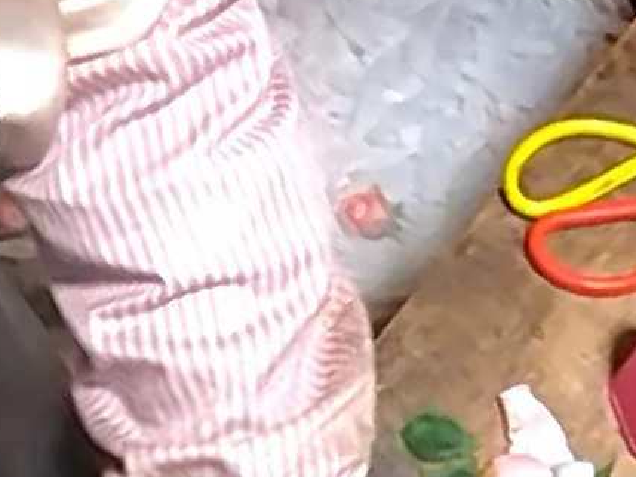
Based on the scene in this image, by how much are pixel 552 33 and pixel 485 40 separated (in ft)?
0.241

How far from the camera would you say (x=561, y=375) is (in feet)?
1.985

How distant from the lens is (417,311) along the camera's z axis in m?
0.629

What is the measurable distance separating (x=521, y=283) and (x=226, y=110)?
0.890 feet

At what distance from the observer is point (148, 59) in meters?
0.392

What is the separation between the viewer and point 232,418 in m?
0.399

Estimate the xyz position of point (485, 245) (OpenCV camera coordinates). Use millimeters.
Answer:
(92, 4, 638)

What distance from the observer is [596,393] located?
59.6cm

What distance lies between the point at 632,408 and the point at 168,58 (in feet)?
1.014

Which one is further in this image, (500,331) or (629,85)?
(629,85)

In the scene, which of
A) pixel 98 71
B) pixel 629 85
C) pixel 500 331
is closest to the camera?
pixel 98 71

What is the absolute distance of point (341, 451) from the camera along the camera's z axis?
0.417 m

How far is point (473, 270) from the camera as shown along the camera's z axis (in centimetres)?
63.5

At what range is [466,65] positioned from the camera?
45.93 inches

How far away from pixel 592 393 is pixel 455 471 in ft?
0.268

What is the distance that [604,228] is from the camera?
0.641 metres

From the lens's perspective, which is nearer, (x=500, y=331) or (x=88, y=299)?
(x=88, y=299)

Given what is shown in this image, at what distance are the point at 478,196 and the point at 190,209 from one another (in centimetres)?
76.7

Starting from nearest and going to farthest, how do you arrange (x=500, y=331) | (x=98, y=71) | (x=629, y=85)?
(x=98, y=71), (x=500, y=331), (x=629, y=85)

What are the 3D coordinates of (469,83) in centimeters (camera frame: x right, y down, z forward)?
(15.1, -15.4, 116.0)

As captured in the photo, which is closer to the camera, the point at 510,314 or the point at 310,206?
the point at 310,206

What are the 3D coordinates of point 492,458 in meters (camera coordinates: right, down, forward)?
(0.086, 0.107, 0.576)

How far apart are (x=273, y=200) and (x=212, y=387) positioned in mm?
67
